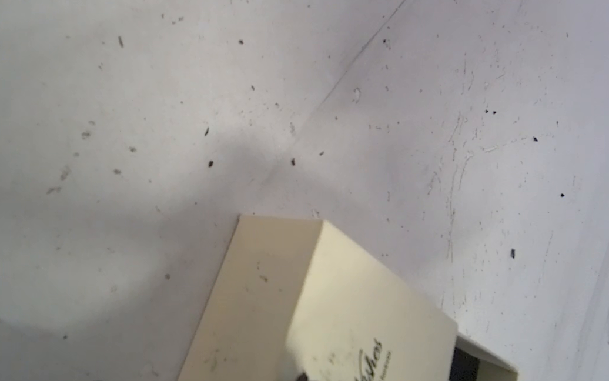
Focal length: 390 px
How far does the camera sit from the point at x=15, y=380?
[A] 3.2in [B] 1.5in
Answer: A
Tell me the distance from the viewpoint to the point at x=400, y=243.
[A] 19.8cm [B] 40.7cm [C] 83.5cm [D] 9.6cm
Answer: A
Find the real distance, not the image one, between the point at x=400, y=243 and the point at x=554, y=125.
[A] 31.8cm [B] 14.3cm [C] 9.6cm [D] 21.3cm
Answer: D
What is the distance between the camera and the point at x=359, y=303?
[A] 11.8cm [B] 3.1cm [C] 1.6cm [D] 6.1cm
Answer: A
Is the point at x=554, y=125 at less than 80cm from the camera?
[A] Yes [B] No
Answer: A
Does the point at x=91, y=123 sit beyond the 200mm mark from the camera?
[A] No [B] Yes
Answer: A
